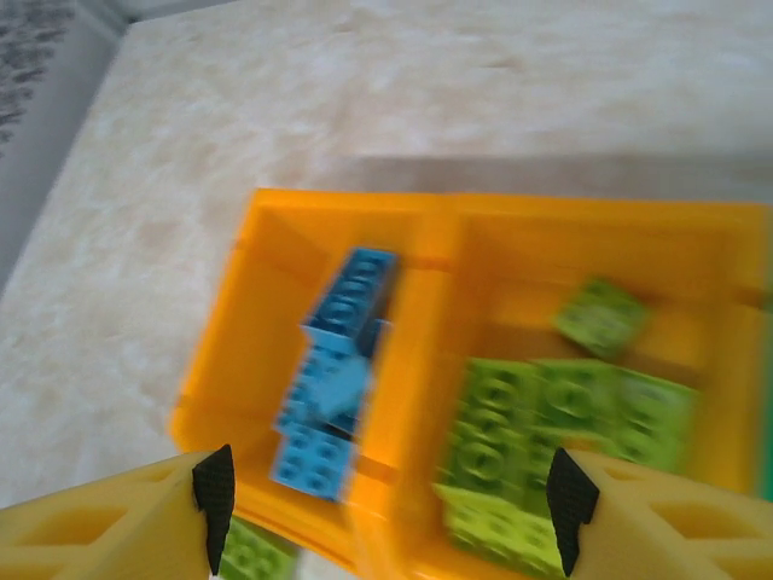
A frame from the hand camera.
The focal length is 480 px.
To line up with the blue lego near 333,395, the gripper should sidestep left.
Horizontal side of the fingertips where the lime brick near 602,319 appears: right
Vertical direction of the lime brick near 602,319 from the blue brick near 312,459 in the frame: up
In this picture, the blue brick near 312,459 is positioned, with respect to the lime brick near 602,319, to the left.
